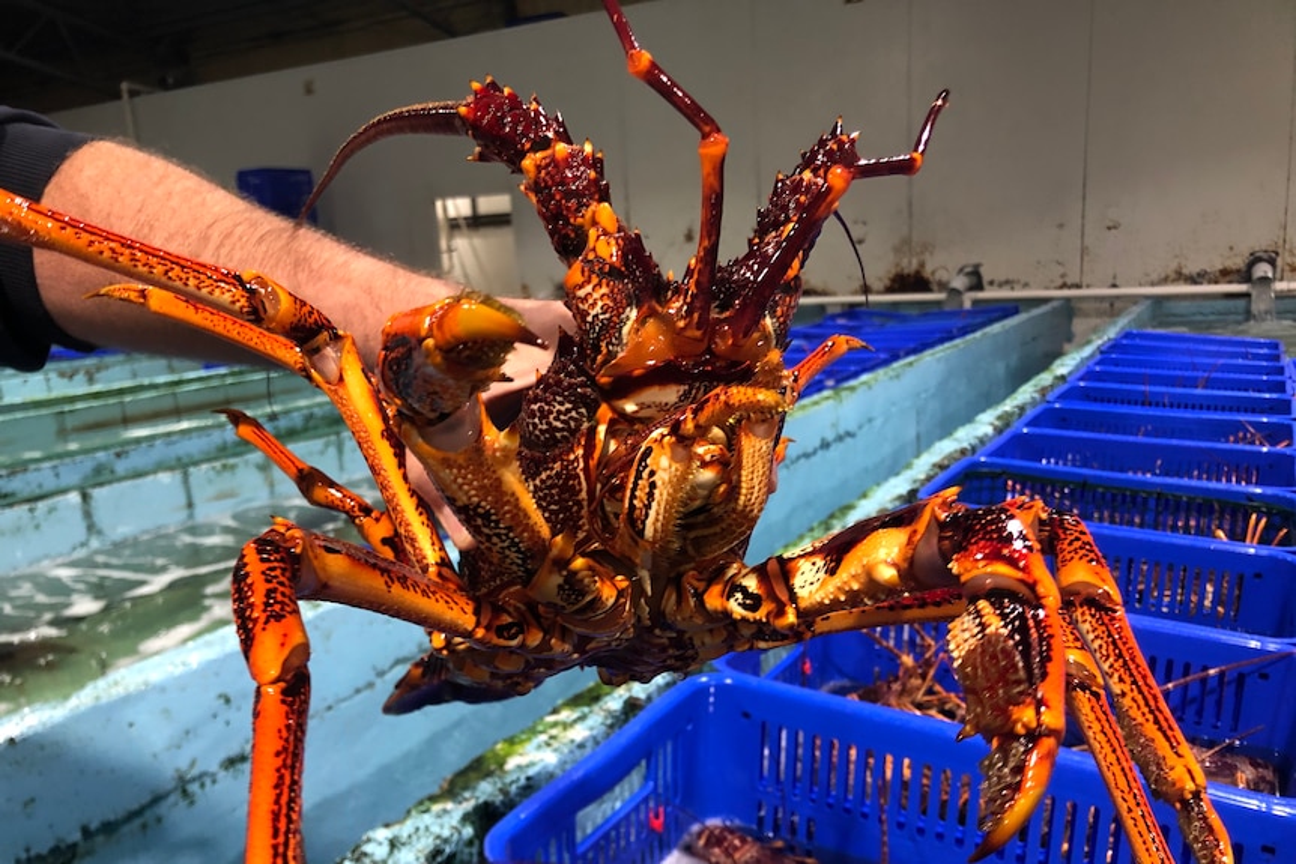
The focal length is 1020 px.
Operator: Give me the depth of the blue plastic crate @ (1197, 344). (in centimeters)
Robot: Around 319.3 cm.
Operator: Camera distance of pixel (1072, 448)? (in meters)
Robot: About 2.068 m from the camera.
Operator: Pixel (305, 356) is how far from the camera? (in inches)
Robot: Its depth is about 32.6 in.
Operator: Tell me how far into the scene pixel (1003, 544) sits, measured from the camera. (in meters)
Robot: I'd estimate 0.674 m.
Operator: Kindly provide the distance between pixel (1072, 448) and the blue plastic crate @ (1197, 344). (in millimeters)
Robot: Straight line: 1446 mm.
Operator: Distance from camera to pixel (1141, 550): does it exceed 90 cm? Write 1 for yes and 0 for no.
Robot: 1
